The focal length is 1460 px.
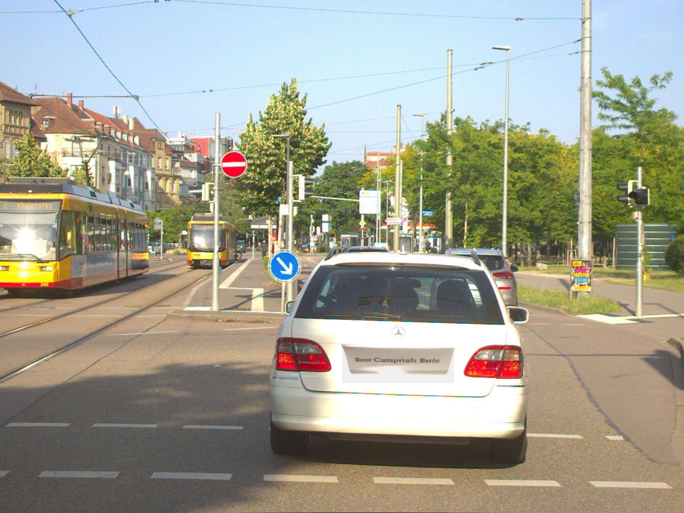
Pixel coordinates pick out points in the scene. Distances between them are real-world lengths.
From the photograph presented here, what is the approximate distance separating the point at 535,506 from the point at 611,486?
1045mm

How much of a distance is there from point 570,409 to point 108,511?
7187 mm

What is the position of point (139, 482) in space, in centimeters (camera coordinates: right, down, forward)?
(-127, 140, 917)

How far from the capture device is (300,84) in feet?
156

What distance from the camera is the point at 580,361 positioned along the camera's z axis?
2107cm

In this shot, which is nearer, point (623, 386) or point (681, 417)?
point (681, 417)

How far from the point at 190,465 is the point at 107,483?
0.89 m

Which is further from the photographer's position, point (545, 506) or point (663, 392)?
point (663, 392)

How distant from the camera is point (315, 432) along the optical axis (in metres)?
9.08

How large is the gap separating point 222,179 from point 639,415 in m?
20.7

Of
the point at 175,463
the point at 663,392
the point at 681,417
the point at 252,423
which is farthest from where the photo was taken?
the point at 663,392

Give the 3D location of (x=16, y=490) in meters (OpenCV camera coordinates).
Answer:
(-1.98, 1.42, 8.93)

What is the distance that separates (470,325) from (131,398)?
5.81 m

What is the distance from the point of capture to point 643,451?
1139 cm

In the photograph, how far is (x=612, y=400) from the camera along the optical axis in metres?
15.3

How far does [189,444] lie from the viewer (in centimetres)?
1094

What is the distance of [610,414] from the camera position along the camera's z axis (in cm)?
1415

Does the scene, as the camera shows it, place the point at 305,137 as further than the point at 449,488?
Yes

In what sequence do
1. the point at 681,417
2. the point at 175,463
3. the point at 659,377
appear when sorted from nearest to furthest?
the point at 175,463 → the point at 681,417 → the point at 659,377

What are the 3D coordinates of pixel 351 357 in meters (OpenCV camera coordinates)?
(0.06, 0.62, 9.08)

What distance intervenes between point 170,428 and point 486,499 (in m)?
3.84

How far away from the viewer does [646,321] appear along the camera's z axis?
1270 inches

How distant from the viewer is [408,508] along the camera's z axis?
8540mm
